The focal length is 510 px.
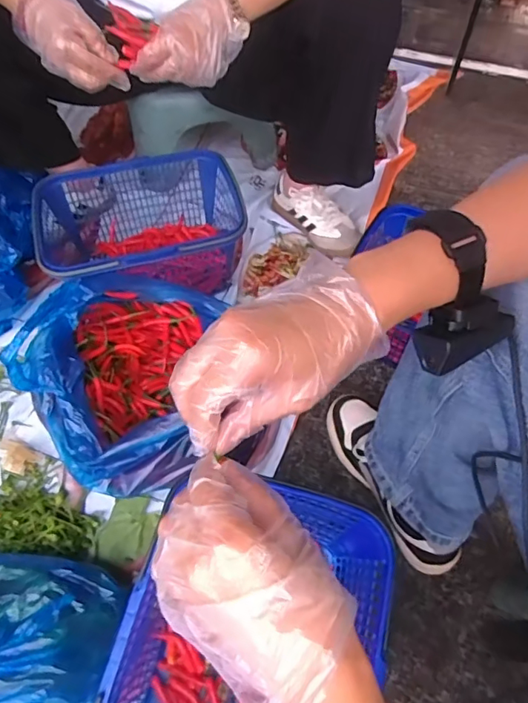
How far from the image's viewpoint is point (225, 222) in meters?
0.998

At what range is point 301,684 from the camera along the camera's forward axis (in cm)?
26.2

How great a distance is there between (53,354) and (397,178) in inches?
32.27

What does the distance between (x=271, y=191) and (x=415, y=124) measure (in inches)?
17.12

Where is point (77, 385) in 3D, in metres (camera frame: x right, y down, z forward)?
(-0.253, 0.046, 0.698)

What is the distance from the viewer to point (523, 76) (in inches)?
53.97

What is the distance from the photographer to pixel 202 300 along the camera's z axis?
77.0 cm

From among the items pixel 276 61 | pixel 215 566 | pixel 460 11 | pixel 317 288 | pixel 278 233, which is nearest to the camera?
pixel 215 566

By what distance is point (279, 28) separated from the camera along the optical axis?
2.242 feet

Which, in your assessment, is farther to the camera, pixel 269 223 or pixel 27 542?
pixel 269 223

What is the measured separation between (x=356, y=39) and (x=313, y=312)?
56.7 centimetres

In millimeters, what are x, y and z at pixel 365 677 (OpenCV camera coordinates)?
(53, 170, 267)

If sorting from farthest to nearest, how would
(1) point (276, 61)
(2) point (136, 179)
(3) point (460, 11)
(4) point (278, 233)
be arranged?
(3) point (460, 11) → (4) point (278, 233) → (2) point (136, 179) → (1) point (276, 61)

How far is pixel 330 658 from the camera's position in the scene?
0.868 ft

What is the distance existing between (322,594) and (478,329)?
0.637ft

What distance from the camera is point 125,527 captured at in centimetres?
71.7

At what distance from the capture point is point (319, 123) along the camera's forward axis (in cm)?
77.7

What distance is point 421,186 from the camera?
3.676 feet

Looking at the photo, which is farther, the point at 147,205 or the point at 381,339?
the point at 147,205

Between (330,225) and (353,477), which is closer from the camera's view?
(353,477)

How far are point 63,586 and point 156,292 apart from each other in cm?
41.5

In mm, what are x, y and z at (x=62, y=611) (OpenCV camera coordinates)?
(-225, 291, 575)

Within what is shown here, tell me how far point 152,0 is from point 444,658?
989mm
